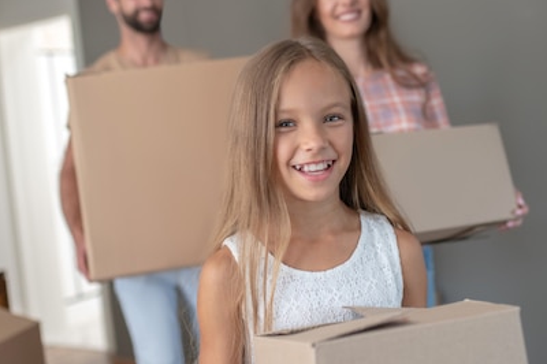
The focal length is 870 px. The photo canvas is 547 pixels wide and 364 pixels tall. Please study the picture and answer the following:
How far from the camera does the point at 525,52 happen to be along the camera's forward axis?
2.78m

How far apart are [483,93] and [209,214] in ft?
4.75

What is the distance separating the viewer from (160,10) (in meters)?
2.41

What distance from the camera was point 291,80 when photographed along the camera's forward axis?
1228 mm

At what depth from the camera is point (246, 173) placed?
4.05ft

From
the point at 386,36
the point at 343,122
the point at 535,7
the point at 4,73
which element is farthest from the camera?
the point at 4,73

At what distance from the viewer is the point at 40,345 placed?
2.25 m

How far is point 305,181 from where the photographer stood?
1215mm

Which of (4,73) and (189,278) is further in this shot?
(4,73)

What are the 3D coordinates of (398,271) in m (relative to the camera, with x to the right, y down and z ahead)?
(0.19, 0.14, 1.32)

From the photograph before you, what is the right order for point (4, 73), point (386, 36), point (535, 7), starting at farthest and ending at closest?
point (4, 73), point (535, 7), point (386, 36)

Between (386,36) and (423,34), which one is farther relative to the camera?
(423,34)

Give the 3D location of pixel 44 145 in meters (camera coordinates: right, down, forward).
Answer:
(-1.27, -0.20, 4.84)

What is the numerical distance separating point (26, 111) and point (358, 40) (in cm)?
310

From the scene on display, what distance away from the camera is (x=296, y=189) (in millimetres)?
1227

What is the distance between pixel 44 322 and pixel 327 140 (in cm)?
395

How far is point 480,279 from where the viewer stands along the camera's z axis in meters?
2.93

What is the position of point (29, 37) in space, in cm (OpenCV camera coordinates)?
(-131, -77, 469)

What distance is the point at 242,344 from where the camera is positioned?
1.20m

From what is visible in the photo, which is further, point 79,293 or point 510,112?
point 79,293

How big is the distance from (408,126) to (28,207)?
3265 mm

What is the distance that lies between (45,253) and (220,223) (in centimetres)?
375

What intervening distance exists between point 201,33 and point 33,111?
1677 millimetres
